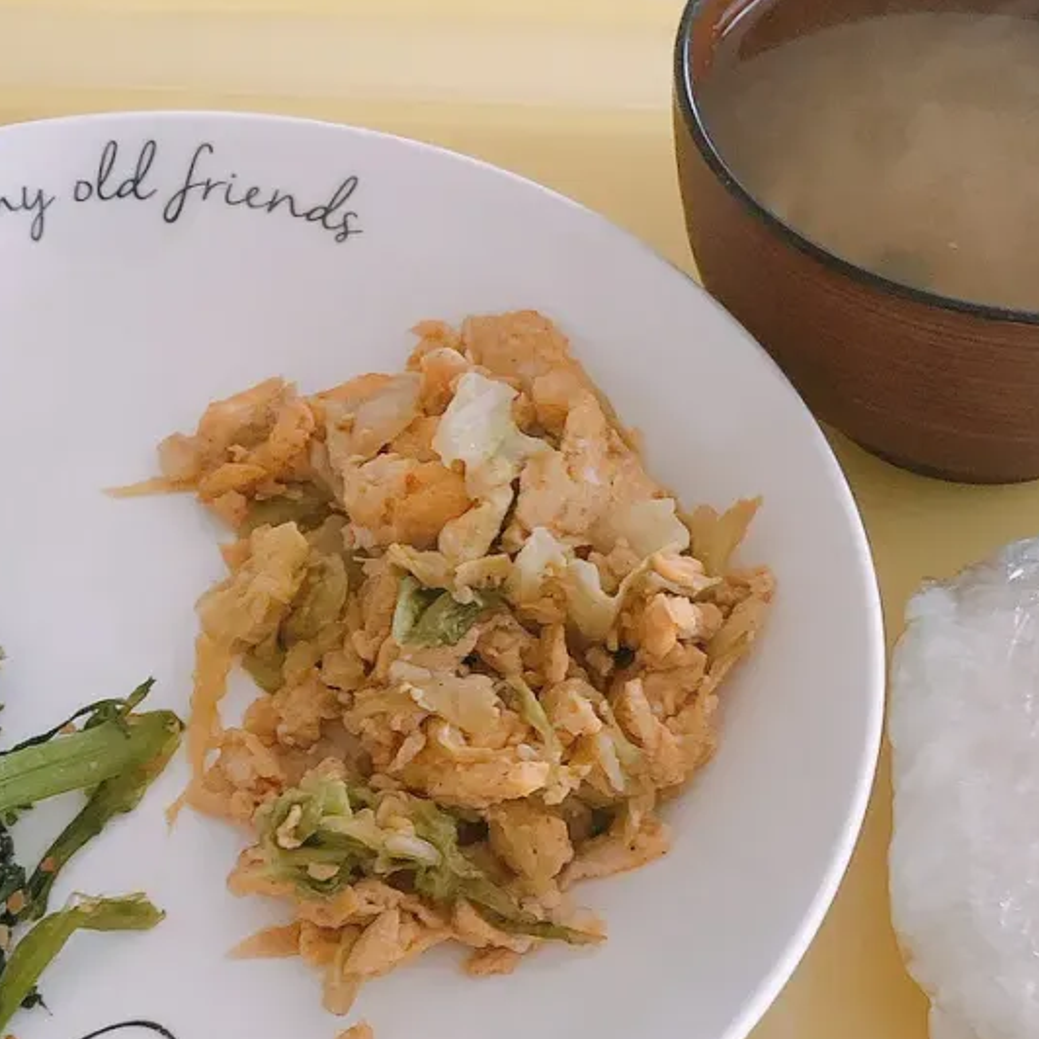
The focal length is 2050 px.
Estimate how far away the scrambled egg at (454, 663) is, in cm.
32.0
